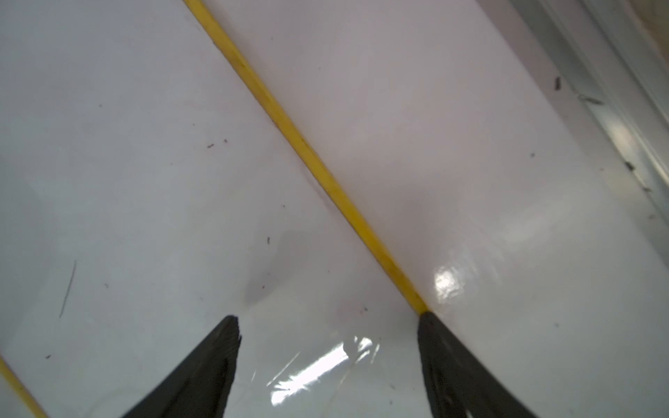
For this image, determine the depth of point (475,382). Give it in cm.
6.2

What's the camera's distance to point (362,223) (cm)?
10.3

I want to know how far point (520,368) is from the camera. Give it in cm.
10.2

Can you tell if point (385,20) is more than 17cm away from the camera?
no

